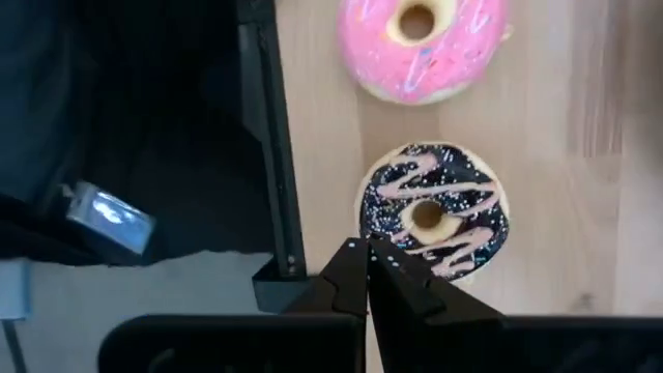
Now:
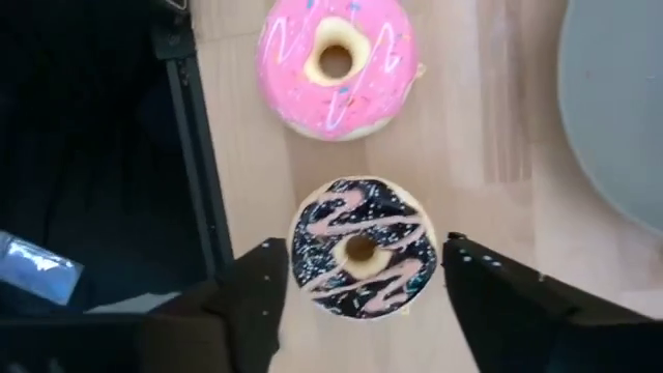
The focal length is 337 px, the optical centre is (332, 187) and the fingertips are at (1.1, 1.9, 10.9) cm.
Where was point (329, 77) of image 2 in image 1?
[408, 37]
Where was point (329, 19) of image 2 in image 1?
out of view
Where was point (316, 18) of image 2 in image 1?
out of view
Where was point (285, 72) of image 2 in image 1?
[367, 31]
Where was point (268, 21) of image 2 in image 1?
out of view
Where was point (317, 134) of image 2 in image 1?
[393, 96]
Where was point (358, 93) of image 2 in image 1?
[441, 55]
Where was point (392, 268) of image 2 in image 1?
[460, 236]
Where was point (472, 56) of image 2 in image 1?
[566, 17]
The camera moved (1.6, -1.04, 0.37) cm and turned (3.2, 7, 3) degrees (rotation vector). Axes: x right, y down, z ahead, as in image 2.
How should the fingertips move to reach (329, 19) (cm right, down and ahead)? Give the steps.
Same point in image 1: out of view, so can't triangulate
Depth ≈ 16.1 cm
Right of the camera = (x - centre x) * depth / focal length = (329 - 332) * 16.1 / 337 = -0.1 cm
Down from the camera = (y - centre y) * depth / focal length = (19 - 187) * 16.1 / 337 = -8.0 cm
Offset = (right, down, depth) - fingertips = (-0.1, -8.0, 16.1) - (1.1, 1.9, 10.9) = (-1.2, -9.9, 5.2) cm
Between the fingers? no
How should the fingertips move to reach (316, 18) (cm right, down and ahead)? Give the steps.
Same point in image 1: out of view, so can't triangulate
Depth ≈ 16.1 cm
Right of the camera = (x - centre x) * depth / focal length = (316 - 332) * 16.1 / 337 = -0.8 cm
Down from the camera = (y - centre y) * depth / focal length = (18 - 187) * 16.1 / 337 = -8.1 cm
Offset = (right, down, depth) - fingertips = (-0.8, -8.1, 16.1) - (1.1, 1.9, 10.9) = (-1.9, -10.0, 5.2) cm
Between the fingers? no
